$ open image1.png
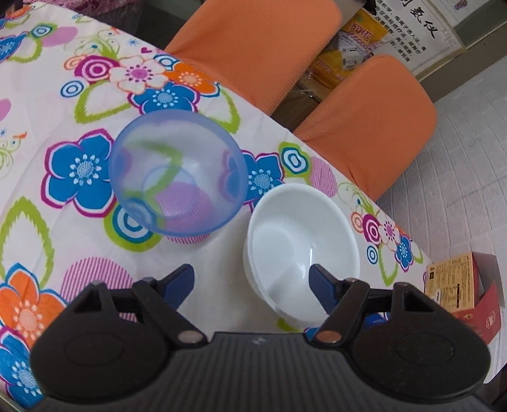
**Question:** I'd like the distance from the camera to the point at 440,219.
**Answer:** 613 millimetres

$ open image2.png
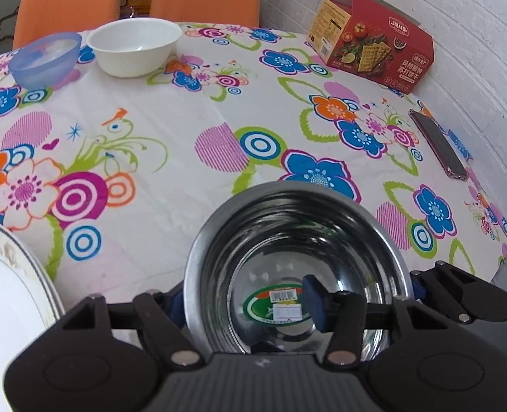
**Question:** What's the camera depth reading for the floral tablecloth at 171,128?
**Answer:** 233 millimetres

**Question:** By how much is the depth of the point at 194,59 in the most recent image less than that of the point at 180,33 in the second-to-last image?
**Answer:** 197 millimetres

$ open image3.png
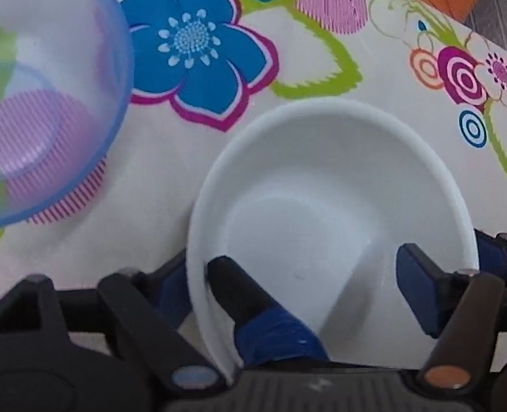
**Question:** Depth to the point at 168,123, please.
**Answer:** 175 millimetres

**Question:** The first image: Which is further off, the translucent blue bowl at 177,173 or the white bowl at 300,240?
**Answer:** The white bowl

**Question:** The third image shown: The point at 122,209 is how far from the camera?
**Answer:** 160 millimetres

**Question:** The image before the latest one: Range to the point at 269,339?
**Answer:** 149 millimetres

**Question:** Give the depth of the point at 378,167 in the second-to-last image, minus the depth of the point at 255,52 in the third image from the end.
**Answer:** -247 millimetres

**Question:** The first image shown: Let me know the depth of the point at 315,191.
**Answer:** 201 millimetres

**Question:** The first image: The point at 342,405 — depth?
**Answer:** 35 millimetres

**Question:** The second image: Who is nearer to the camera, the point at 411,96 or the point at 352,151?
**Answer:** The point at 352,151

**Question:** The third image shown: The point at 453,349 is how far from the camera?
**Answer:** 68 millimetres

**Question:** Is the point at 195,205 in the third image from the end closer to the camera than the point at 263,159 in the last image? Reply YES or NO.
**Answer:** NO

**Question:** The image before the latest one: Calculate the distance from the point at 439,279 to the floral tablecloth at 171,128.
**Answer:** 260 millimetres

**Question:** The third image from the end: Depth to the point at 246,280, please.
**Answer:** 191 millimetres

